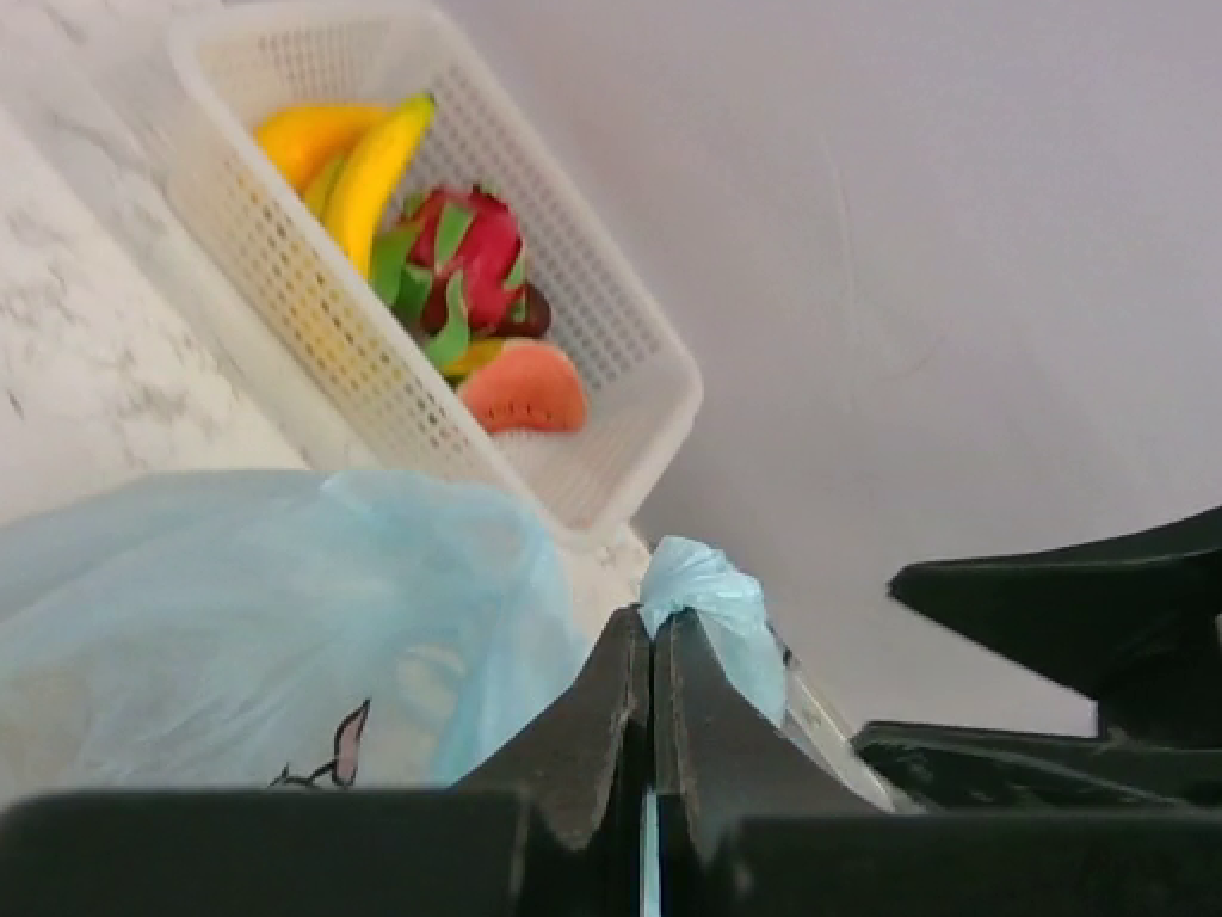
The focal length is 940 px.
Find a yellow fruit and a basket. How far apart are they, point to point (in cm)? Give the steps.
Yellow fruit: pixel (380, 156), depth ≈ 52.8 cm
Basket: pixel (258, 56), depth ≈ 51.8 cm
Offset across the image ≈ 8.5 cm
Depth offset = 52.8 - 51.8 = 1.0 cm
Total distance = √(offset across the image² + depth offset²) = √(8.5² + 1.0²) = 8.6 cm
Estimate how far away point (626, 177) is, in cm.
67.5
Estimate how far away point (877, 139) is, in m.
0.601
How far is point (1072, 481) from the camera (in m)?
0.667
